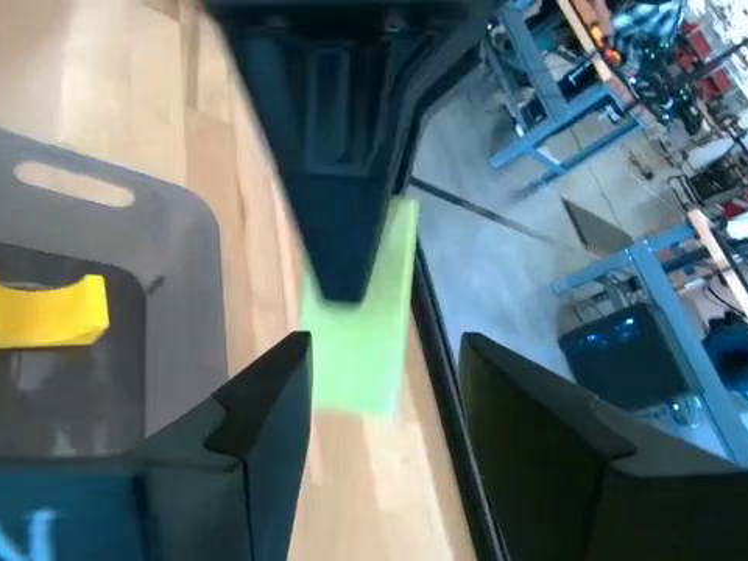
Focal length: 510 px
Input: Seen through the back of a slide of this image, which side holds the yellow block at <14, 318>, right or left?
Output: right
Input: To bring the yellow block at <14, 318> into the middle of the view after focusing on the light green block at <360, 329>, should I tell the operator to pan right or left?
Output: left
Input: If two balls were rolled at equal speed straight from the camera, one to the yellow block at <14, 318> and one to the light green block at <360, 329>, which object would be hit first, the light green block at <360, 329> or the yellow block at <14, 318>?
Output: the light green block
